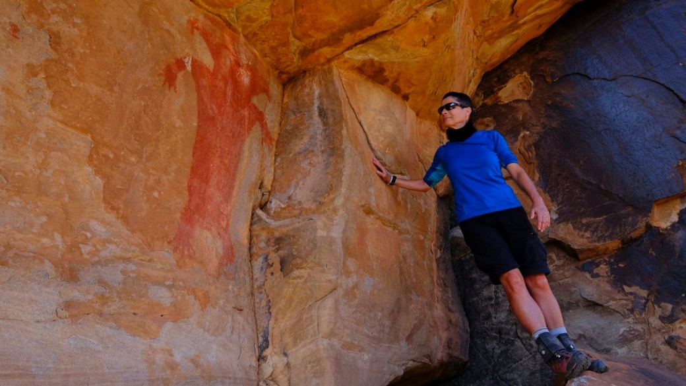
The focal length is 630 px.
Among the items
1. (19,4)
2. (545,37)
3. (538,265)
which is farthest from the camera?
(545,37)

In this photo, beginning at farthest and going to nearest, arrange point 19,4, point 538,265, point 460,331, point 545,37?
point 545,37 → point 460,331 → point 538,265 → point 19,4

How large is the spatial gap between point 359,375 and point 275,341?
37 cm

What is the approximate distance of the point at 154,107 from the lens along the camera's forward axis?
2.36 meters

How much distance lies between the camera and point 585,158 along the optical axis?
3.62m

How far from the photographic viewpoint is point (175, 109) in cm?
245

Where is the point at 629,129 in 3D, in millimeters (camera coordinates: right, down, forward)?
(1611, -356, 3553)

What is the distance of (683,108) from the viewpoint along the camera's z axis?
11.4 ft

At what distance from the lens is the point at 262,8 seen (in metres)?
2.89

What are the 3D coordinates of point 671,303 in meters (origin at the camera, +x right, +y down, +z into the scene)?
(1.64, 0.55, 3.15)

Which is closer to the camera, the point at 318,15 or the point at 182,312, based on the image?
the point at 182,312

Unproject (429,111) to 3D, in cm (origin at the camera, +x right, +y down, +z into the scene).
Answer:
(50, -48, 369)

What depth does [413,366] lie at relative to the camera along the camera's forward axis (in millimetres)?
2943

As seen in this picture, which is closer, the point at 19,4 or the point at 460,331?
the point at 19,4

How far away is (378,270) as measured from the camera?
291 cm

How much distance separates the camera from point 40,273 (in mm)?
1840

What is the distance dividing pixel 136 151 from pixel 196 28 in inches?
27.3

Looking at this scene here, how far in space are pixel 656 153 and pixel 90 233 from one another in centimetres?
291

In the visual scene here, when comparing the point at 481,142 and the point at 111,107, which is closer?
the point at 111,107

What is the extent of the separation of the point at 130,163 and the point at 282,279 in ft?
2.67

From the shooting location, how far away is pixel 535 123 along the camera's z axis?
3.85m

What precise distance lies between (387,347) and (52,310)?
1472 millimetres

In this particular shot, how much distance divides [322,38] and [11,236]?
1.78 metres
